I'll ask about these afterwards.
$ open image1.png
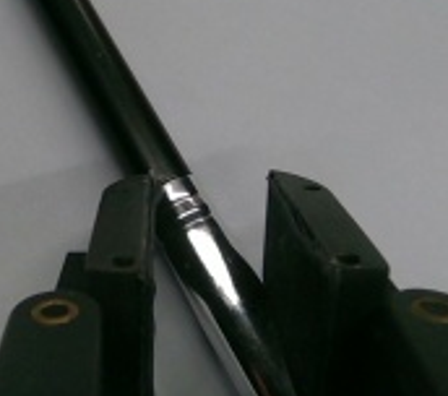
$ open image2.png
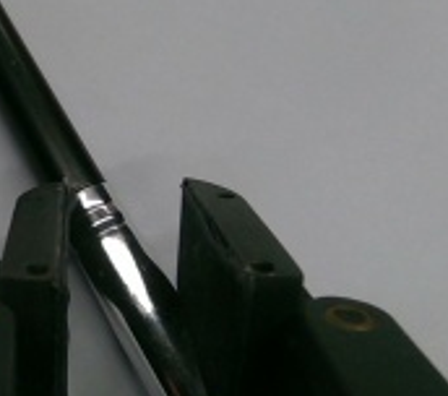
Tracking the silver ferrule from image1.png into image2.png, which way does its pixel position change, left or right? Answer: Left
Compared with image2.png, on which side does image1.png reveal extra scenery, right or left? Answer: Left
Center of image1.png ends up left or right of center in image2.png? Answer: Left
